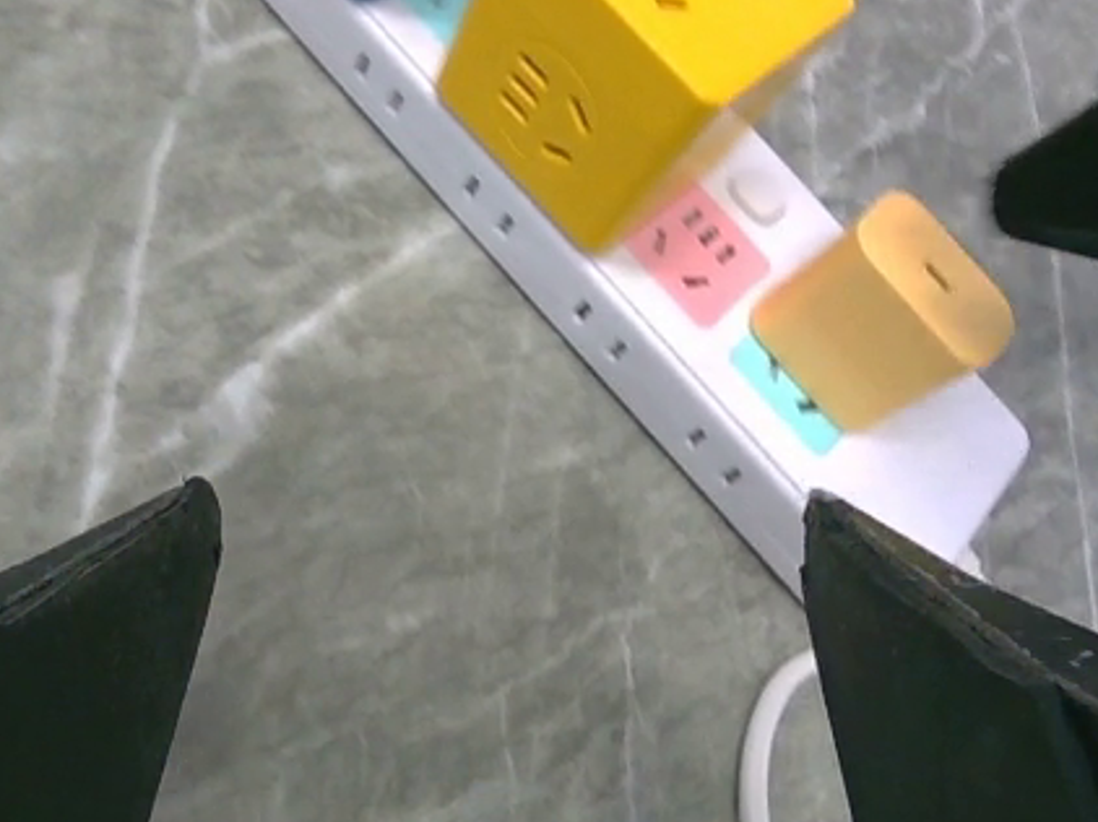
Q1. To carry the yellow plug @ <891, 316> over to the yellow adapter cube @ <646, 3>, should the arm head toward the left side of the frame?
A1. Yes

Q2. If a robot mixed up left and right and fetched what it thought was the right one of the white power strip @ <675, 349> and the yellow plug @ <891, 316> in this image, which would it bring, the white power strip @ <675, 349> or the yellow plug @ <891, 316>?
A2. The white power strip

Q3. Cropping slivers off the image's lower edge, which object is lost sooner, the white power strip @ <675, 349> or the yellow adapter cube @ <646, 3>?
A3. The white power strip

